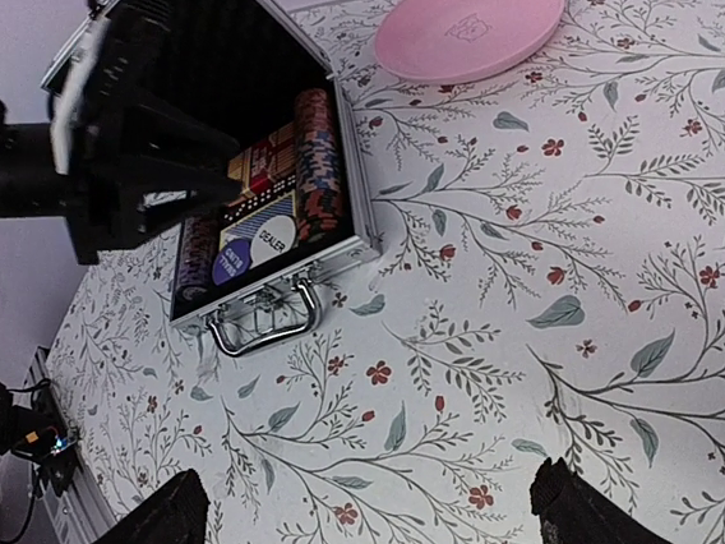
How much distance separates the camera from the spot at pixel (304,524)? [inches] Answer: 10 in
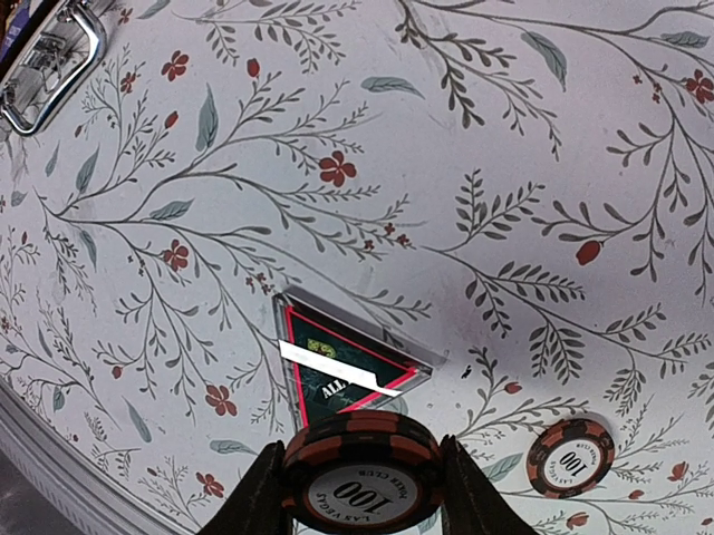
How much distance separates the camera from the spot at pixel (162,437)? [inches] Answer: 7 in
